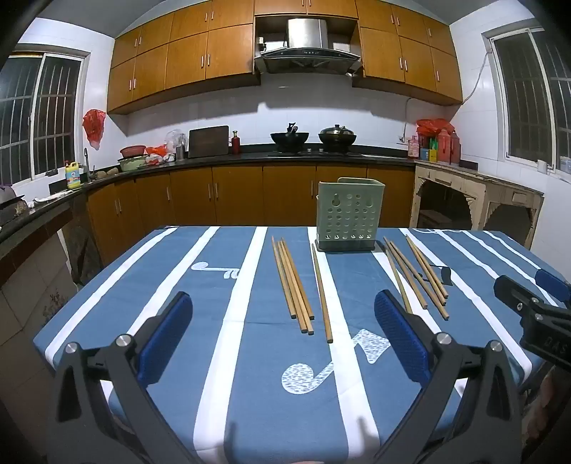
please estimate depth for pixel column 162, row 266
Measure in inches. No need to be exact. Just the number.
15
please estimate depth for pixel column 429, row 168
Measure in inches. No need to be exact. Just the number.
47
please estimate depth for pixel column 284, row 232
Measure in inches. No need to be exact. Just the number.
22
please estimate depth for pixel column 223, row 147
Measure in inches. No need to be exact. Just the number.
76
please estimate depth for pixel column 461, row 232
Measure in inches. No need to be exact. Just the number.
21
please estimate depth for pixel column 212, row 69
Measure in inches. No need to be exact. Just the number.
55
